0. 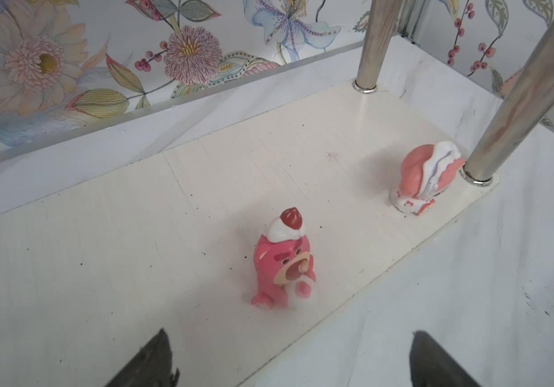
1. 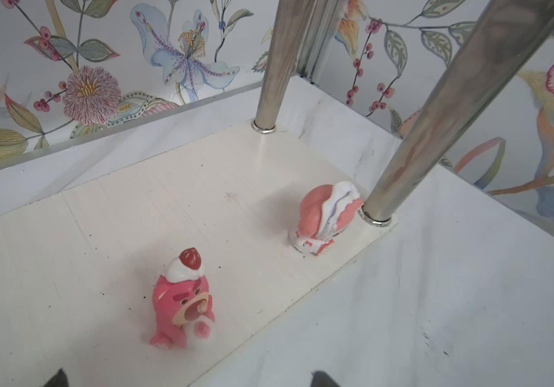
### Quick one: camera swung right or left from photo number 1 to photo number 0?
left

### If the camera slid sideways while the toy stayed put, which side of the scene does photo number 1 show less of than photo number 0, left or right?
left

